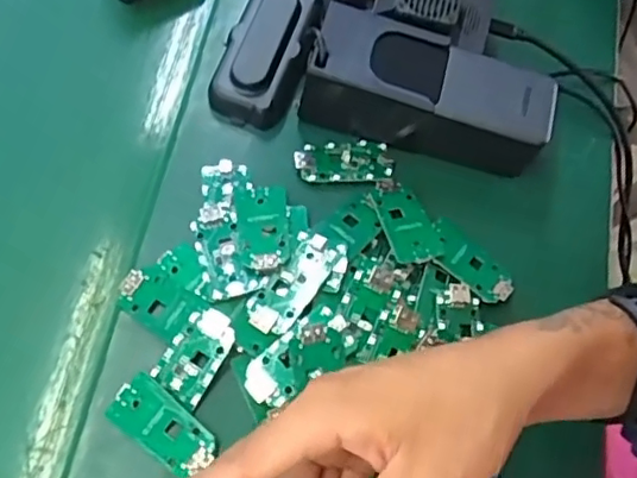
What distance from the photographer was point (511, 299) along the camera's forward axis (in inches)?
16.31

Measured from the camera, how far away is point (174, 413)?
37.4cm

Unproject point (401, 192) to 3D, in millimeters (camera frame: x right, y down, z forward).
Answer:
(54, -31, 439)

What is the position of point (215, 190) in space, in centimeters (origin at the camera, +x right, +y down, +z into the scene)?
(-6.5, -3.1, 42.8)

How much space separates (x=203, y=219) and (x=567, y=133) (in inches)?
10.14

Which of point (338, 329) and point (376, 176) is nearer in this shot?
point (338, 329)

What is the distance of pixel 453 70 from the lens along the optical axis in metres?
0.426

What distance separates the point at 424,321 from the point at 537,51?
0.734 feet

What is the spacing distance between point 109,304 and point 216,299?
71 mm

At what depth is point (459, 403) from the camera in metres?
0.259

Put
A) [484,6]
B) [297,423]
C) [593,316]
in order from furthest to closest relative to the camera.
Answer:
[484,6] > [593,316] > [297,423]

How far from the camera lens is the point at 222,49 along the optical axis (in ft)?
1.522

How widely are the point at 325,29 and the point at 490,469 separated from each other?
27.5cm

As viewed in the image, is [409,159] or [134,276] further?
[409,159]

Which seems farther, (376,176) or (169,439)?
(376,176)

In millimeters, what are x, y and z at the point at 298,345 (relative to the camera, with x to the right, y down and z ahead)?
(-11, 59, 375)

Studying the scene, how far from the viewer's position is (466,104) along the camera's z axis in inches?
16.37

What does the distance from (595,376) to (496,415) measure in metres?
0.072

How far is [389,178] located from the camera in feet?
1.450

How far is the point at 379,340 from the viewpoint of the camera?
38.4cm

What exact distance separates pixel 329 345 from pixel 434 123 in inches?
6.15

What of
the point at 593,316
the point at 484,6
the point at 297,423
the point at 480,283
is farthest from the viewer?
the point at 484,6

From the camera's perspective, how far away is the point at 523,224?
0.448 meters
